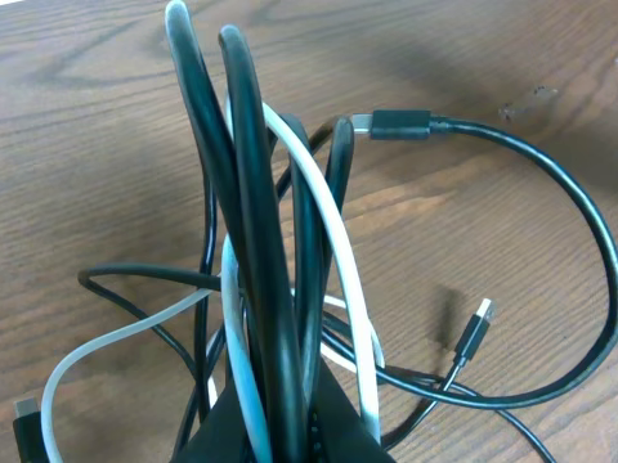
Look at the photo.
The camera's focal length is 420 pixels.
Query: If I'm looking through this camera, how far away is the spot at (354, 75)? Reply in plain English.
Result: Roughly 393 millimeters.
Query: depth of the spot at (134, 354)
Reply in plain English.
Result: The depth is 248 millimeters.
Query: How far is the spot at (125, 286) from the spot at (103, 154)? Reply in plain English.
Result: They're about 108 millimeters apart.
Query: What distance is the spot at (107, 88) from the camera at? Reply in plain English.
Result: That's 335 millimeters.
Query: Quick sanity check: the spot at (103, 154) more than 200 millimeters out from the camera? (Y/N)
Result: Y
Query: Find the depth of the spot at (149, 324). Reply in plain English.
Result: It's 256 millimeters away.
